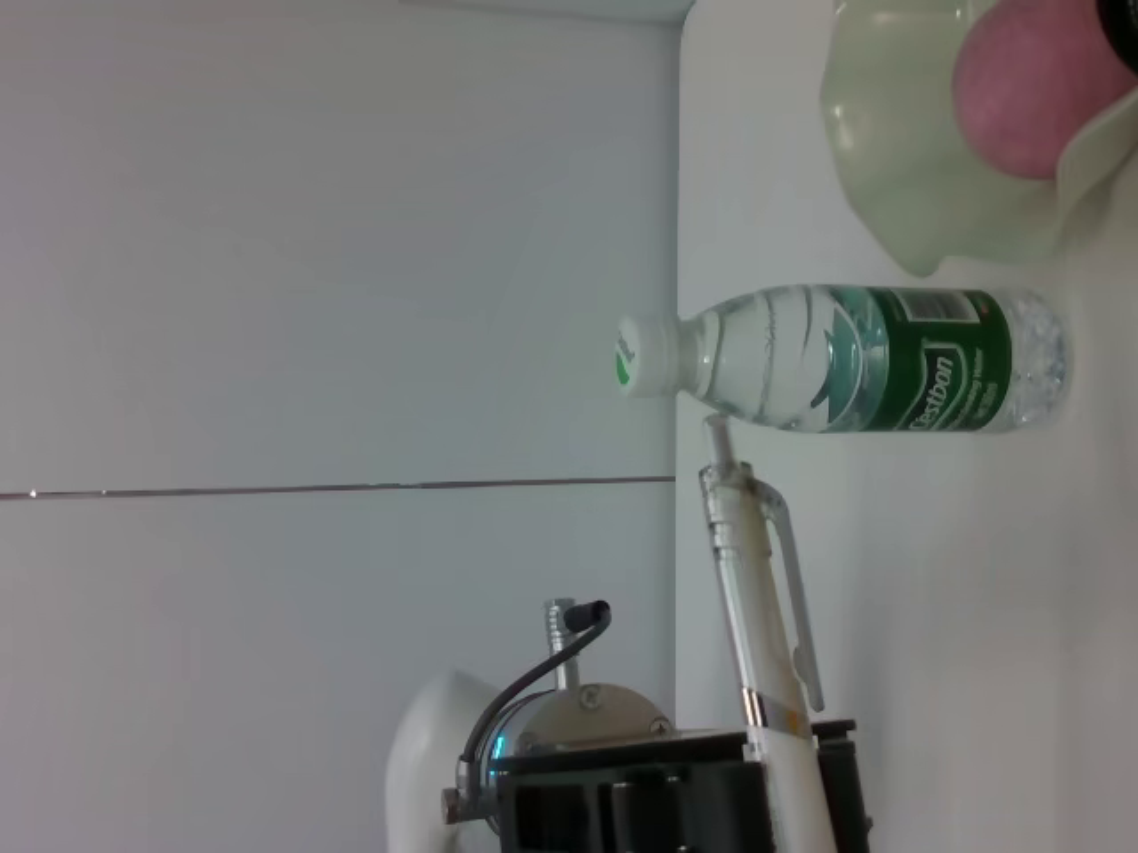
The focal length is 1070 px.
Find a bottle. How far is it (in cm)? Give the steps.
Location: (801, 356)
Endpoints: (616, 358), (1069, 358)
Span in pixels = 1069 − 616 = 453 px
Actual span ≈ 18.0 cm
Distance = focal length × actual span ÷ span in pixels = 1070 × 18.0 ÷ 453 = 42.5 cm
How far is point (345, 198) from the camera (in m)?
0.832
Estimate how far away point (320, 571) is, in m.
0.833
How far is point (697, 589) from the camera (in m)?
0.838
